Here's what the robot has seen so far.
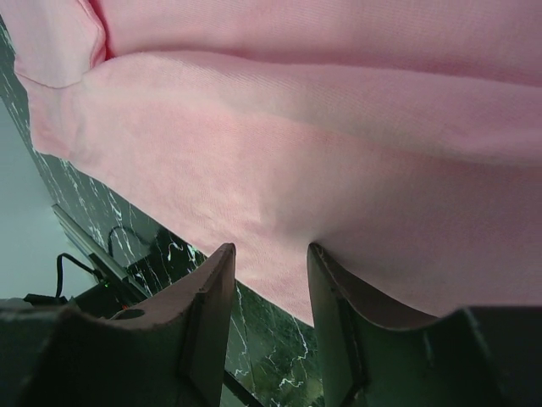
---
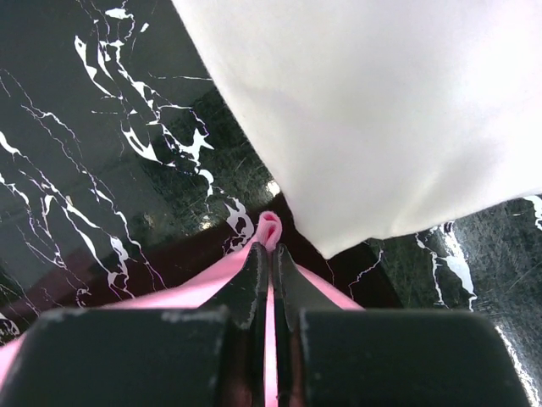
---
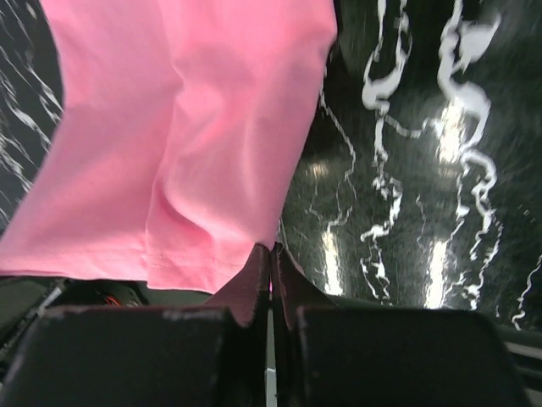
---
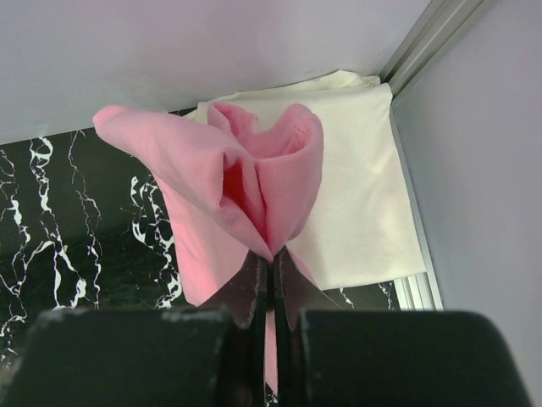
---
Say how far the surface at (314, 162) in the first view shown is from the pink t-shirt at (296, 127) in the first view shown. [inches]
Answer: 0.6 inches
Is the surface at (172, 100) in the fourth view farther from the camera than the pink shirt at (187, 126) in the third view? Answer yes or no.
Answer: Yes
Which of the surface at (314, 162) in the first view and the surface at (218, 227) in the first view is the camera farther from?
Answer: The surface at (218, 227) in the first view
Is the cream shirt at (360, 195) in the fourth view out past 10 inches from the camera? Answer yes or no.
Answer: Yes
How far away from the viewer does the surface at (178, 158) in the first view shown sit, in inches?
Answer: 7.8 inches
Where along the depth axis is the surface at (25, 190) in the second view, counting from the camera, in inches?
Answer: 9.8 inches
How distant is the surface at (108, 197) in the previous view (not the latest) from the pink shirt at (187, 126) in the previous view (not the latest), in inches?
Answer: 2.7 inches
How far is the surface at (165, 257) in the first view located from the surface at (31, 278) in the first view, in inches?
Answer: 24.7 inches
